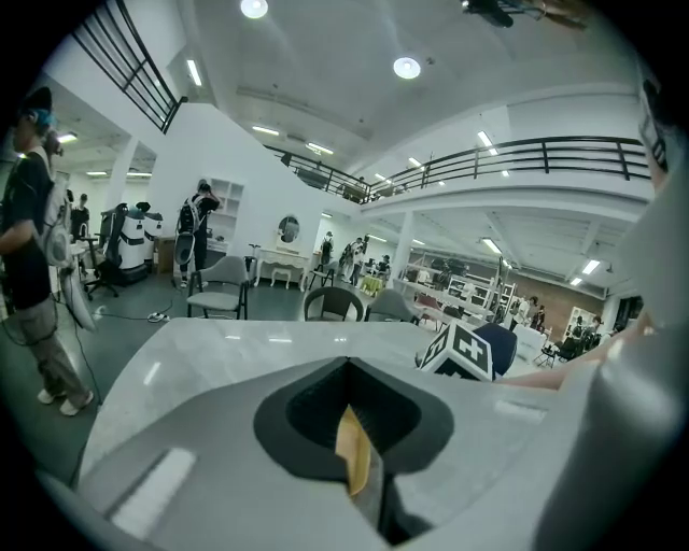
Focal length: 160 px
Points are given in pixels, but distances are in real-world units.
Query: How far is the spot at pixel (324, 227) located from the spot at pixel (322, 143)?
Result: 4.13 m.
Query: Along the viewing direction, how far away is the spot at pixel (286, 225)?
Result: 3.16 m.
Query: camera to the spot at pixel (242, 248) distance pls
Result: 2.77 m.
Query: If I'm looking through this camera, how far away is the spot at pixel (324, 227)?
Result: 5.08 m.
